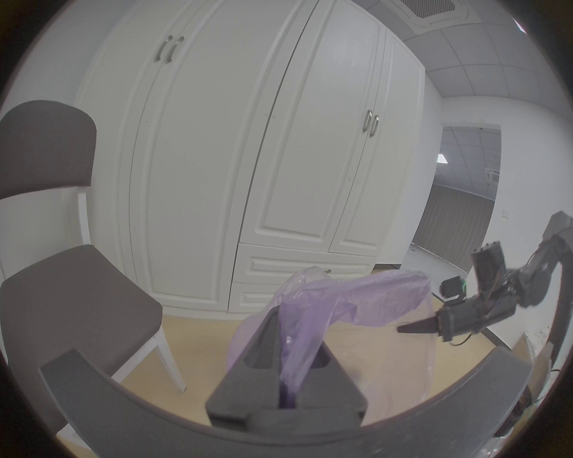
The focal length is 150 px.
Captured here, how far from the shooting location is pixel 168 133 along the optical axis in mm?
343

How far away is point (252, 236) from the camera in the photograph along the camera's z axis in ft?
1.808

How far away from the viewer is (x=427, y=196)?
1.760 meters

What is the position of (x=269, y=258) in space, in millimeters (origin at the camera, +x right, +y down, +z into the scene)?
(-69, 117, 608)

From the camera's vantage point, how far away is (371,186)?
64.6cm

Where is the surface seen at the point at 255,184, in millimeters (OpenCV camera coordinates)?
(-102, -149, 488)

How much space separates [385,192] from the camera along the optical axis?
2.256ft

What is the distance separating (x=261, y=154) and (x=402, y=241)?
2.258 m

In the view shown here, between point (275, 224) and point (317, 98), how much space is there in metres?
0.485

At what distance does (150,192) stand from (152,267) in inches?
11.27

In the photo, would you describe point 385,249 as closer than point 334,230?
No

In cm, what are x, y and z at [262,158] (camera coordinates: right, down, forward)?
(-7.7, -22.7, 46.5)

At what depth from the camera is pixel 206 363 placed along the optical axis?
44.1 centimetres

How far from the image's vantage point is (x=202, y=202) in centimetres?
45.4

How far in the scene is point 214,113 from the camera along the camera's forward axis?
36.7cm

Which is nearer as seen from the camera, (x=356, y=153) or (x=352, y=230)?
(x=356, y=153)

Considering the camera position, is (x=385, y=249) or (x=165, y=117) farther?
(x=385, y=249)

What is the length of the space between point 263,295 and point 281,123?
0.692 meters

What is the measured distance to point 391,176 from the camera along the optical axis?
665 millimetres

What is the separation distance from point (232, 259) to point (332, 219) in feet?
1.434

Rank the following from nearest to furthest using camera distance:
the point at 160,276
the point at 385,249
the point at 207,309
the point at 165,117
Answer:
the point at 165,117 < the point at 160,276 < the point at 207,309 < the point at 385,249

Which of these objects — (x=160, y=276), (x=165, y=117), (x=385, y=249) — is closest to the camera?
(x=165, y=117)

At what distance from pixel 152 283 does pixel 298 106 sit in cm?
85.8
